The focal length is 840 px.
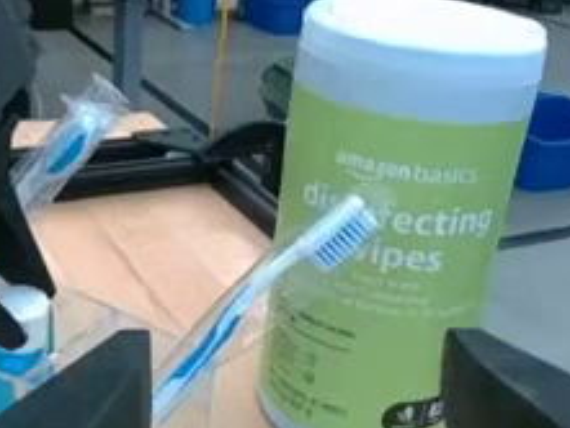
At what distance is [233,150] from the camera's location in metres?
0.707

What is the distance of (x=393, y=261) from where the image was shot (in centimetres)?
36.3

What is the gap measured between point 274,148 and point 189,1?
392.6 cm

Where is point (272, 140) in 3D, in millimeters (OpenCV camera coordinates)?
(-13, -64, 727)

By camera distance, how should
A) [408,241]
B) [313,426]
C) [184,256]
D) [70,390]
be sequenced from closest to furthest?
[70,390], [408,241], [313,426], [184,256]

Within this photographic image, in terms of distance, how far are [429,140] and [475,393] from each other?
0.828 ft

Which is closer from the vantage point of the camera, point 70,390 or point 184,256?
point 70,390

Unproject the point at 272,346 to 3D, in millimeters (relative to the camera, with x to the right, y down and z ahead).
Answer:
(-7, 67, 422)

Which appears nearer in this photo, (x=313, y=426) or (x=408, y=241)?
(x=408, y=241)

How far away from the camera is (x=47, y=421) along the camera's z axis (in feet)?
0.246

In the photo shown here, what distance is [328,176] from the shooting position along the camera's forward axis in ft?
1.187

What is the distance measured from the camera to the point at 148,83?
3.514m

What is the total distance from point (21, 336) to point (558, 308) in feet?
7.186

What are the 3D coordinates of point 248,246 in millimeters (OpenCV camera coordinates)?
(-28, 24, 621)

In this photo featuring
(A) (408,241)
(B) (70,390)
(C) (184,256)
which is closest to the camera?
(B) (70,390)

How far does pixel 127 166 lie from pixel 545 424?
63.1 cm

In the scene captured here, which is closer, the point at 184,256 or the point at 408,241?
the point at 408,241

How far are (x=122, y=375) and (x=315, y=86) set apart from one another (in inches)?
11.06

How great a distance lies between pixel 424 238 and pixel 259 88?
10.451 feet

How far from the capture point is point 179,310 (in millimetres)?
527

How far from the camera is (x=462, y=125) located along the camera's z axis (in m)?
0.339

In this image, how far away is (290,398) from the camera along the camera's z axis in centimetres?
41.5

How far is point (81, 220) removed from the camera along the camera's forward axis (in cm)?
62.4
